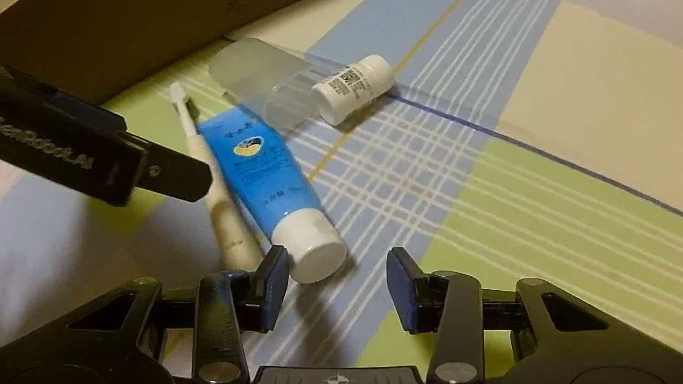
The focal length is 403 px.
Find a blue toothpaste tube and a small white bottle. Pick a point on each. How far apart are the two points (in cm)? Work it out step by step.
Blue toothpaste tube: at (258, 169), depth ~ 20.8 cm
Small white bottle: at (351, 88), depth ~ 22.9 cm
Offset in the image plane ~ 6.8 cm
Depth offset = 22.9 - 20.8 = 2.1 cm
Straight-line distance = sqrt(offset in the image plane**2 + depth offset**2) = sqrt(6.8**2 + 2.1**2) = 7.1 cm
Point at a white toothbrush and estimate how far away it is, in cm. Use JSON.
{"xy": [226, 212], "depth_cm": 18.6}
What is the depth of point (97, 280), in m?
0.196
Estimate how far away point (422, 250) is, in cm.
18.5
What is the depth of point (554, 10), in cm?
27.9
